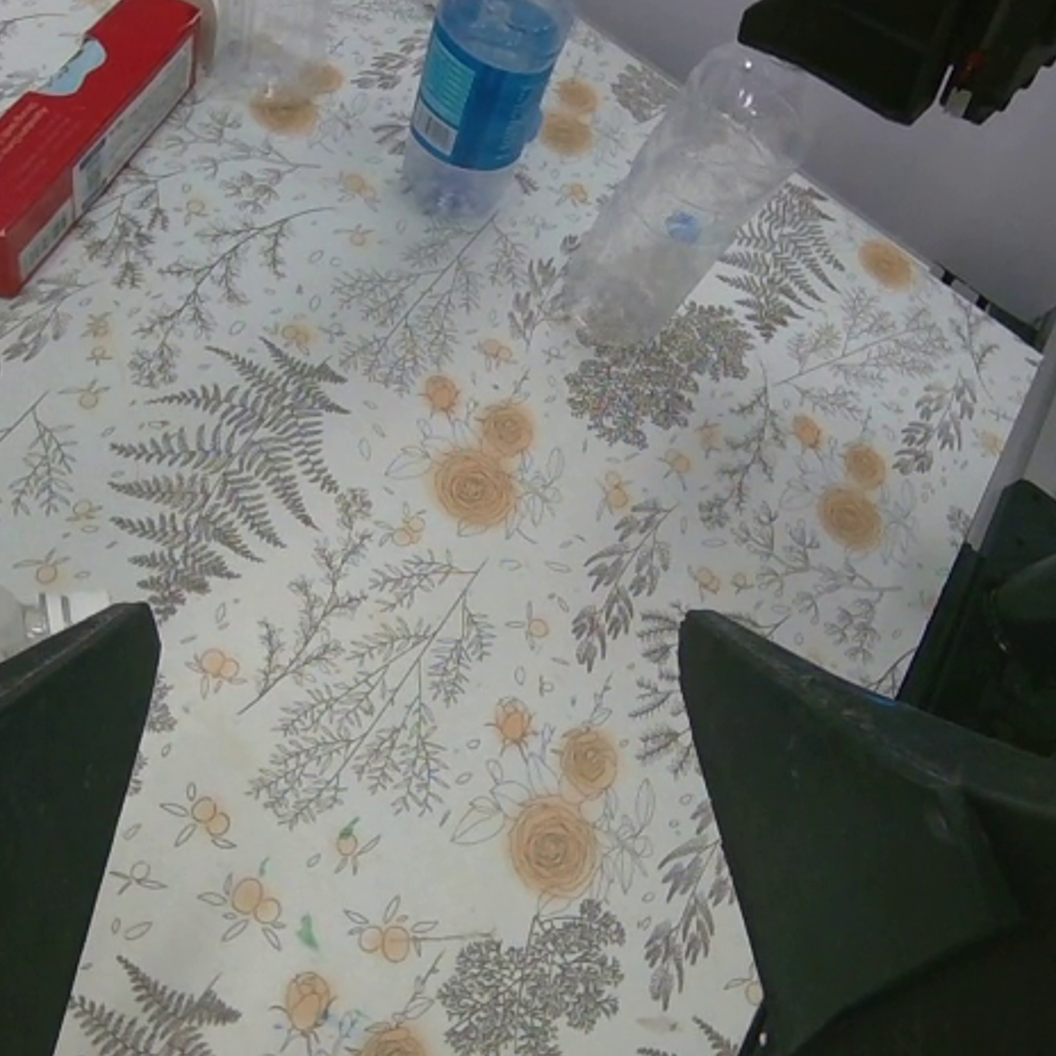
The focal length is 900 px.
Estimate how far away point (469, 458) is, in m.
0.453
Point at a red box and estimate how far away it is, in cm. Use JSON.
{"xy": [35, 171], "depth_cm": 40.7}
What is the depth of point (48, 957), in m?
0.110
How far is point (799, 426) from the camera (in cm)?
51.7
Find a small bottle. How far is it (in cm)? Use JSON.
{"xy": [504, 17], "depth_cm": 40.7}
